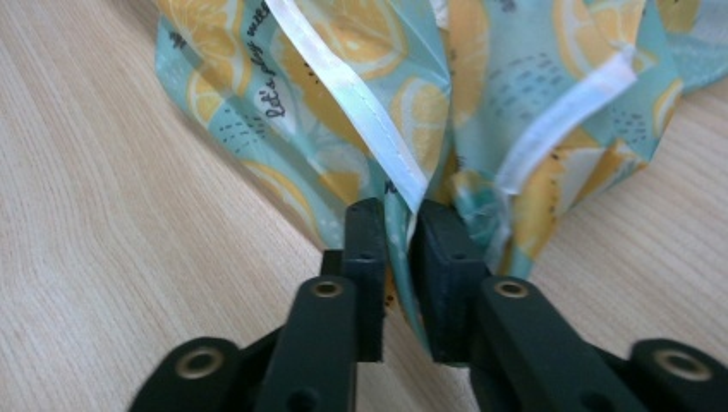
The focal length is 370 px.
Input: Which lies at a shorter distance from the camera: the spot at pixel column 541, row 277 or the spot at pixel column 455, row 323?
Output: spot at pixel column 455, row 323
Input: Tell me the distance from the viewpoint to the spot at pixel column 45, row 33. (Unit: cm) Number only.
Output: 17.1
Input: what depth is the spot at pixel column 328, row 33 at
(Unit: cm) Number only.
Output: 8.9
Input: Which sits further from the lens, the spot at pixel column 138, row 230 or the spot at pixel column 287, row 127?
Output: spot at pixel column 138, row 230
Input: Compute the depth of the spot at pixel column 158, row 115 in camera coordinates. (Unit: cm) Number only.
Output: 15.0
